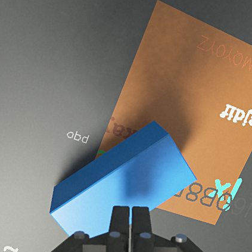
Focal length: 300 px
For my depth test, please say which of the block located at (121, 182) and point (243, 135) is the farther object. point (243, 135)
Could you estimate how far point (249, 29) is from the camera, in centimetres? 20.8 centimetres
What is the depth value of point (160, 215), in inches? 9.1 inches
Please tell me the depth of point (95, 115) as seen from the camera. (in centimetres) 20.5 centimetres
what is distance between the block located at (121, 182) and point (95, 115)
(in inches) 2.0 inches
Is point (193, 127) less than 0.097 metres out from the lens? no
